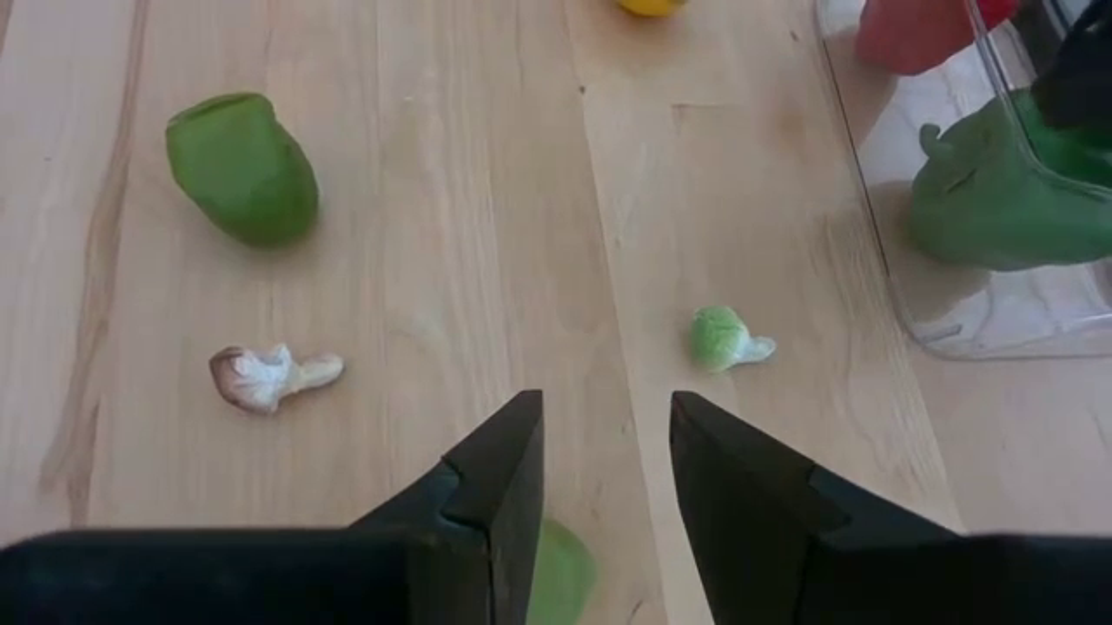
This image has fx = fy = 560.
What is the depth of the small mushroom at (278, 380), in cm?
18.7
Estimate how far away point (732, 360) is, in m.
0.222
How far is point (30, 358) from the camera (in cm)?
18.9
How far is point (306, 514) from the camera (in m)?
0.191
